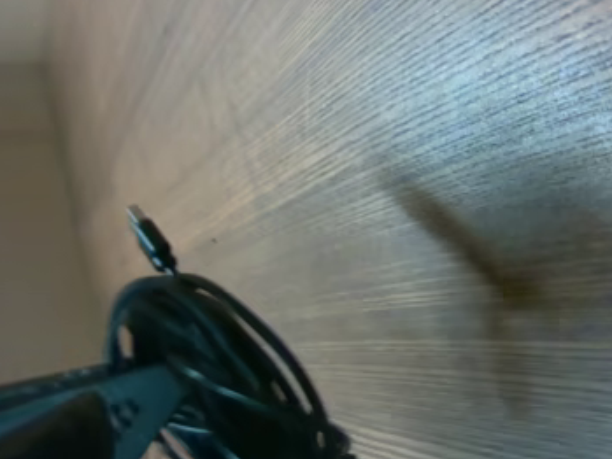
For this image, determine the depth of the surface at (456, 169).
0.197 m

How far does the camera sit from the surface at (421, 374)?
0.240 m

What's the camera's distance to the surface at (295, 302)?
0.332 m

Please identify which of the surface at (48, 156) and the surface at (227, 60) is nearest the camera.
the surface at (227, 60)

What's the camera's distance to the surface at (39, 251)?
0.909 m

Estimate the camera's range to the surface at (398, 331).
0.248 m

Taking depth into account, what's the distance between the surface at (39, 251) and the surface at (295, 302)?
0.694 m

In the actual world, the surface at (456, 169) is how far from the surface at (227, 60)?
0.197 m

